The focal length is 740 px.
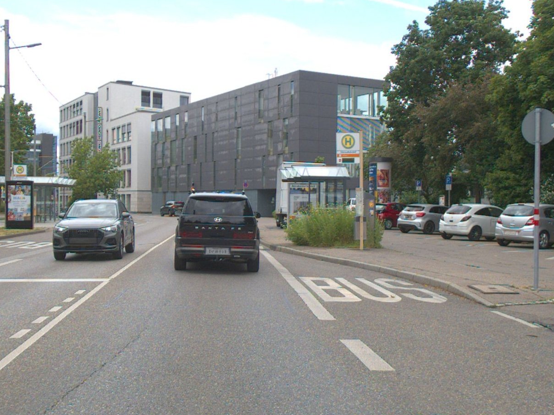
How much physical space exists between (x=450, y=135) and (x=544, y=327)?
3071 cm

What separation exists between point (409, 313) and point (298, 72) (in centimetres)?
6018

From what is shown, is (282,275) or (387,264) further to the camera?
(387,264)

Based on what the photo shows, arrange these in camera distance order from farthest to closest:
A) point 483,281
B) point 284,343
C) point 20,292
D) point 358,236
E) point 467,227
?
point 467,227
point 358,236
point 483,281
point 20,292
point 284,343

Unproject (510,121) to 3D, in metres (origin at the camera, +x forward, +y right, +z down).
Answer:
(30.79, 9.50, -3.34)

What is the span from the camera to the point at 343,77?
71.6 metres

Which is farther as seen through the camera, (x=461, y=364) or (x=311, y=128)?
(x=311, y=128)

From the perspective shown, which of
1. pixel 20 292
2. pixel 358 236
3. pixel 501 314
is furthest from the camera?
pixel 358 236

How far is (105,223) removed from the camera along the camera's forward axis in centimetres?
1983

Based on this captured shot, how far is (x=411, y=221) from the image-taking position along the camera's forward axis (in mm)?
36188

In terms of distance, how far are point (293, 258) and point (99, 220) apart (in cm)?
553

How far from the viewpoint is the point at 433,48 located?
144 feet

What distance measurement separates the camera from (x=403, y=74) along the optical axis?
44378 mm

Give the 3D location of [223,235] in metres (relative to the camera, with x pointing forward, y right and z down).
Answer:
(15.16, -1.10, 0.55)

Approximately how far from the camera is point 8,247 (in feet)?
81.8

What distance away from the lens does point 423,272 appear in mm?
15548

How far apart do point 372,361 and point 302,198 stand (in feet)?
81.6

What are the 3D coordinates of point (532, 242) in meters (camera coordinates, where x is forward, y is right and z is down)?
(27.69, 9.32, 1.24)

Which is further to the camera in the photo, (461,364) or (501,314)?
(501,314)

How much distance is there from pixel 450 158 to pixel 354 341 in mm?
32472

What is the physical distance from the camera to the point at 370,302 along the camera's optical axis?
37.7ft

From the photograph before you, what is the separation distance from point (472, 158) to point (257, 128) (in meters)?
41.2

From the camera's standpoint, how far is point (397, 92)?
147ft
